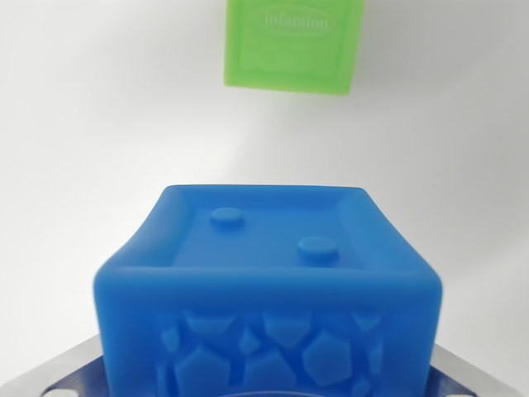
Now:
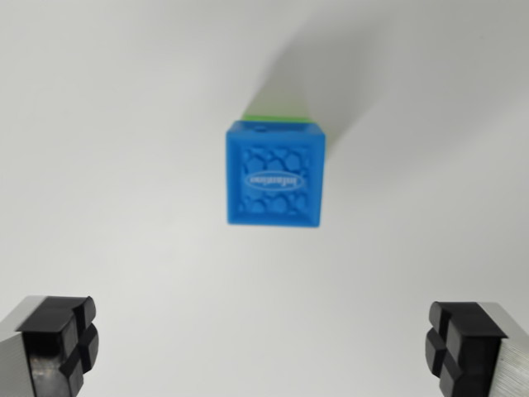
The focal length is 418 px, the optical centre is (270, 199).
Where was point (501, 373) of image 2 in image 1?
out of view
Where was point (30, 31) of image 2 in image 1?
out of view
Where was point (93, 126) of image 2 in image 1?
out of view
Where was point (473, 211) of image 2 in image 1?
out of view
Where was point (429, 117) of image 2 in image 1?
out of view
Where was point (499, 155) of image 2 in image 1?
out of view
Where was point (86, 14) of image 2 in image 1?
out of view
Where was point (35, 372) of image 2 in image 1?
out of view
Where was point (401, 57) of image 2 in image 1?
out of view
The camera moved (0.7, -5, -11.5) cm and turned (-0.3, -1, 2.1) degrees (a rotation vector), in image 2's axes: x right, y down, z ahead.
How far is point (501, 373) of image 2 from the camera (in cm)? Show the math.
Same point in image 1: out of view, so can't triangulate
Estimated depth: about 8.9 cm
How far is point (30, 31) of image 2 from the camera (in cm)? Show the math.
Same point in image 1: out of view, so can't triangulate
Estimated depth: about 30.3 cm
